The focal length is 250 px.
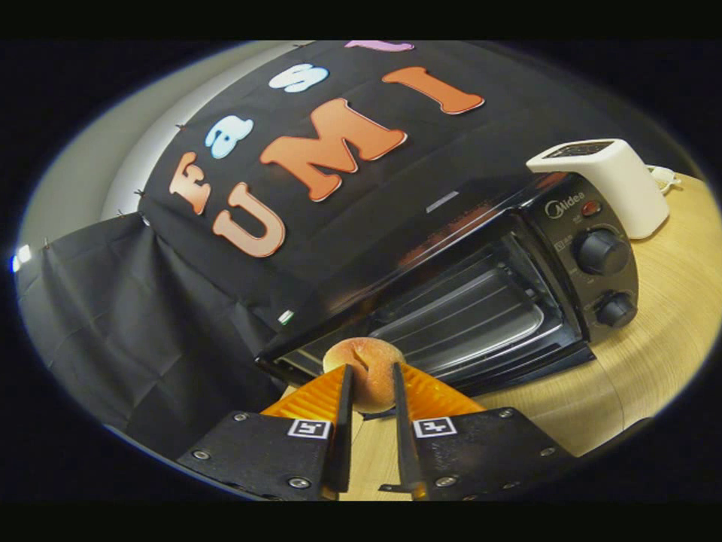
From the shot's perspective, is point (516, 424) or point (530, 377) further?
point (530, 377)

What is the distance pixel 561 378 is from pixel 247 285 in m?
1.160

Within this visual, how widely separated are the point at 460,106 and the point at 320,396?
2.661 ft

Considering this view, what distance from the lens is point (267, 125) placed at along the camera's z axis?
64.1 cm

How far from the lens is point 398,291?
15.9 cm

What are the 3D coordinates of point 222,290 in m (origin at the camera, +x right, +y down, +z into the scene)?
(-0.706, 0.109, 1.116)

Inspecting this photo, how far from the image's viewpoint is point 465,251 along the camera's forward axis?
13.6cm

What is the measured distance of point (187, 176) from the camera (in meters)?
0.781

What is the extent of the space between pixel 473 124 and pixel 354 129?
1.164 feet

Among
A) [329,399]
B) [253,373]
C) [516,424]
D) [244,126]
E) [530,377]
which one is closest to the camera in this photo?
[516,424]

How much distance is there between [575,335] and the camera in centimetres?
14.3

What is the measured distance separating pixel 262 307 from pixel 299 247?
0.459 meters

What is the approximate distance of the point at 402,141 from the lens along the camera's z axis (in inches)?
24.58

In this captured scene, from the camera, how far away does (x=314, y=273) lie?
0.951 m

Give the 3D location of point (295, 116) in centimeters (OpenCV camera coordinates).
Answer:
(-21.3, -56.6, 61.6)

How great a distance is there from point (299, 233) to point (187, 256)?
2.250 feet

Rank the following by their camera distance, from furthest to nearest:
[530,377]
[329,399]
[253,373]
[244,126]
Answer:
[253,373] > [244,126] > [530,377] > [329,399]

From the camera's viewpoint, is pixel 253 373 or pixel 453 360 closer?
pixel 453 360

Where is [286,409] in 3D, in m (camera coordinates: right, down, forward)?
(-0.034, 0.070, 0.090)

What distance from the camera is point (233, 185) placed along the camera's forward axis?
78.4cm

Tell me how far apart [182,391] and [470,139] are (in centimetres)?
149.2

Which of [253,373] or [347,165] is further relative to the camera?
[253,373]

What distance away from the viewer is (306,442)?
60 millimetres
